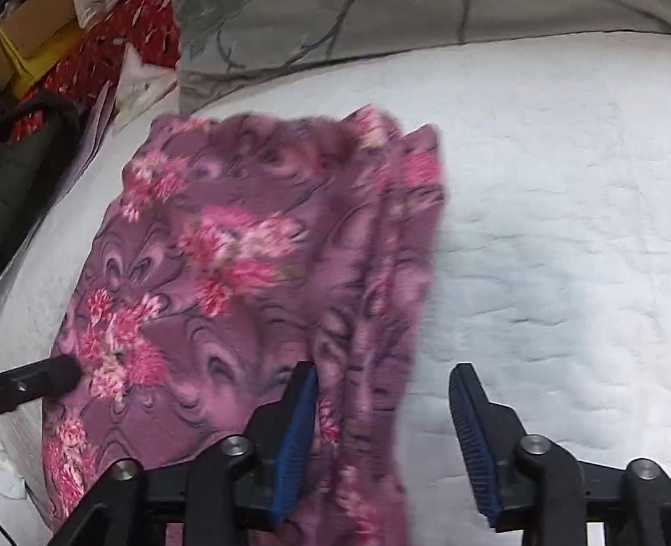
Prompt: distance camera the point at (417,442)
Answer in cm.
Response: Around 12.3 cm.

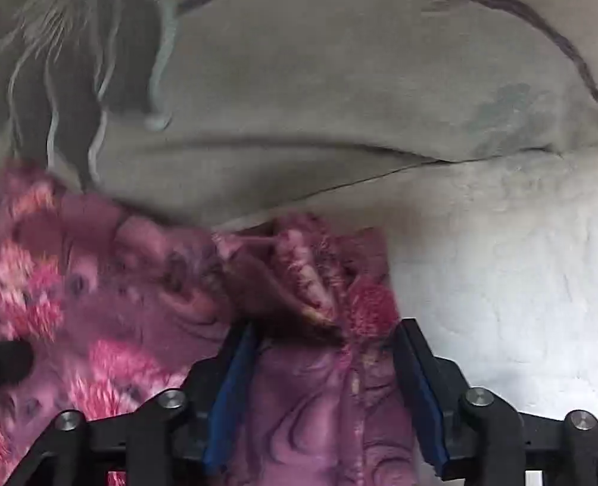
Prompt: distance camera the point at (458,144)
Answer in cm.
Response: Around 13.3 cm.

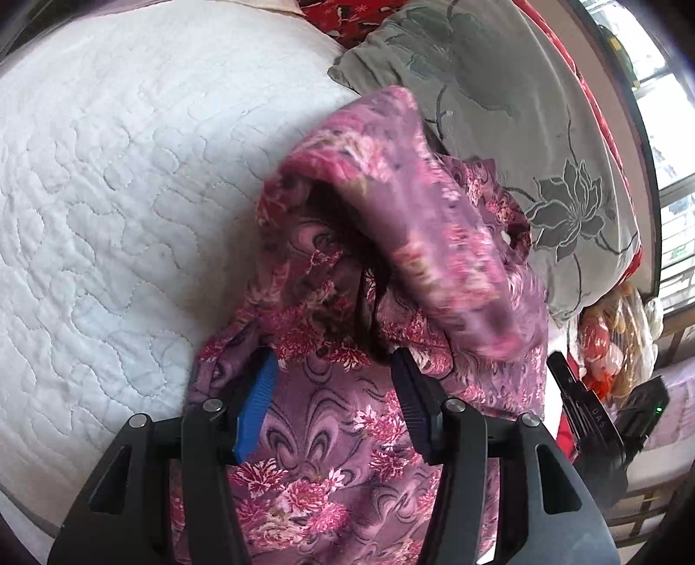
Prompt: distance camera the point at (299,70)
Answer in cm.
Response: Around 16.1 cm.

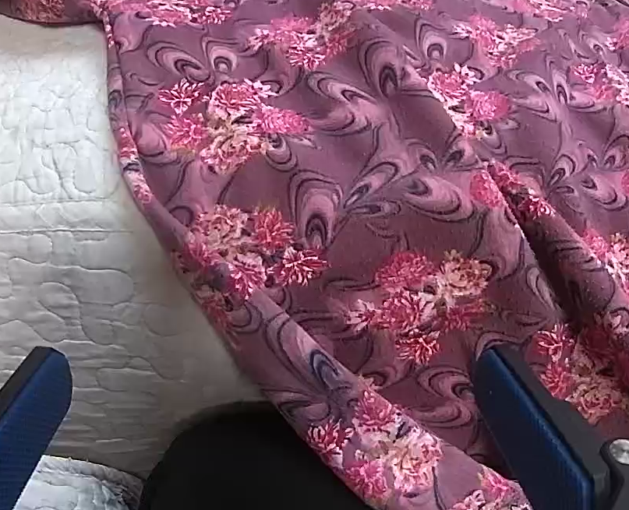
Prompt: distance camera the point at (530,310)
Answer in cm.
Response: Around 18.4 cm.

